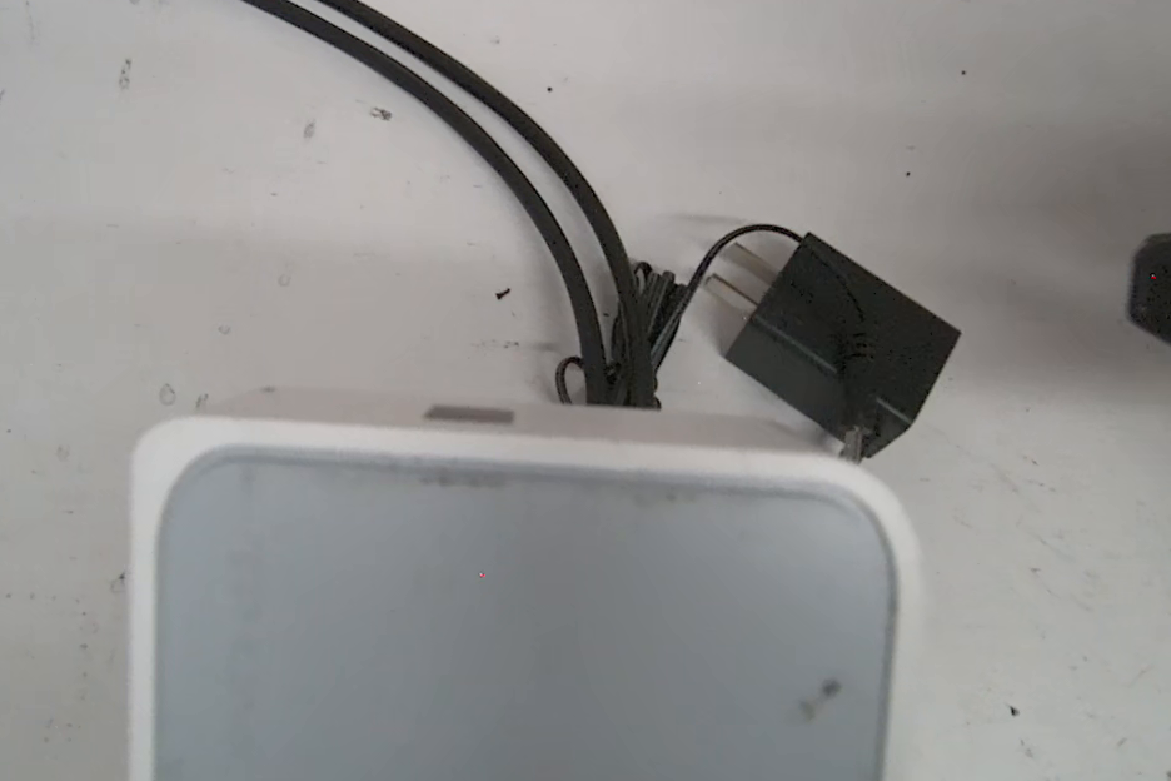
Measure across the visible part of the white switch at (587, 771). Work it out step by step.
True span ≈ 6.7 cm
Opposite edges: (128, 769), (901, 773)
Span in pixels = √((901 − 128)² + (773 − 769)²) = 773 px
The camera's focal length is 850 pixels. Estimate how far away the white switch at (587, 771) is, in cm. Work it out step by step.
Depth = focal length × true span ÷ span in pixels = 850 × 6.7 ÷ 773 = 7.4 cm
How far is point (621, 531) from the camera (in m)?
0.073
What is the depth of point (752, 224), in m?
0.269
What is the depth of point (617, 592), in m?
0.073
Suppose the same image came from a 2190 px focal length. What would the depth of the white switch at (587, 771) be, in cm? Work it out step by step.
Depth = focal length × true span ÷ span in pixels = 2190 × 6.7 ÷ 773 = 19.0 cm
